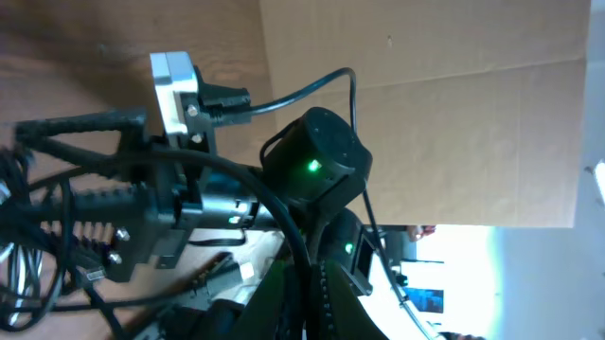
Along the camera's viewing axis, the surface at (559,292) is 10.2 ft out.
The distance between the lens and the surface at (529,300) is 10.6 ft.
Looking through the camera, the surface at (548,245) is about 10.0 ft away.
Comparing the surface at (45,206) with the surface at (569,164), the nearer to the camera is the surface at (45,206).
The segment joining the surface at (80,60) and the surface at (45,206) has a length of 1.2 ft.
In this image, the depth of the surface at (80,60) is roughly 1.4 ft.
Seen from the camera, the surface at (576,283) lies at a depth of 10.0 ft.
